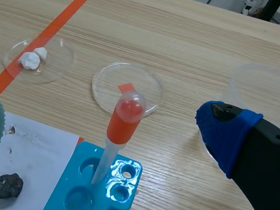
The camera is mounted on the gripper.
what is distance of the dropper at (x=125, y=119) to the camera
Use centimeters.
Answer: Roughly 9.5 cm from the viewpoint.
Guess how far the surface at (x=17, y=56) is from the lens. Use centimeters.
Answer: About 31.2 cm from the camera.
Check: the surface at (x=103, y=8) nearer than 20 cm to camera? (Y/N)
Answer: N.
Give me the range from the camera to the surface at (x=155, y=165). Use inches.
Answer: It's 10.0 in away.
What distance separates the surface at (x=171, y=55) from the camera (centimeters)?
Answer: The depth is 37.2 cm.
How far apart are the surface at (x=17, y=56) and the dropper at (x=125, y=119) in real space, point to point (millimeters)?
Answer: Just about 278 mm.
